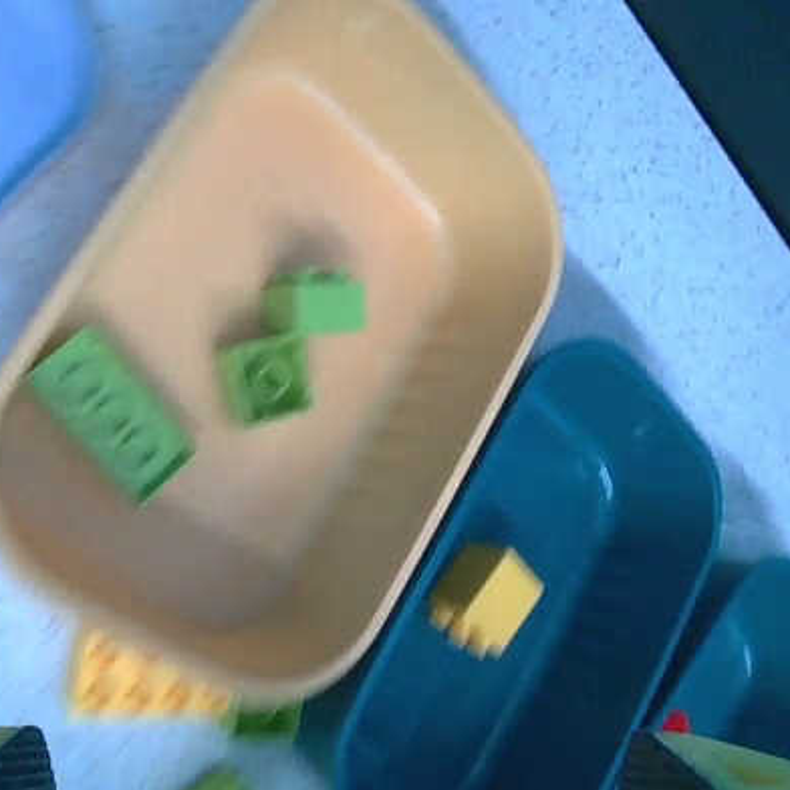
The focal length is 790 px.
If a scanner read this picture from top to bottom, which of the yellow lego at <488, 593> or the small green studded plastic brick at <85, 383> would get scanned last?
the yellow lego
To carry the yellow lego at <488, 593> over to the small green studded plastic brick at <85, 383>, should the arm head toward the right side of the frame?
no
If the arm on the image's right takes whichever of the two is further right, which does it take, the yellow lego at <488, 593> or the small green lego at <309, 301>?
the yellow lego
Fill the blank with left or right so the sentence is incorrect for the camera view: 'The gripper is not to the ___ of the small green studded plastic brick at <85, 383>.'
right
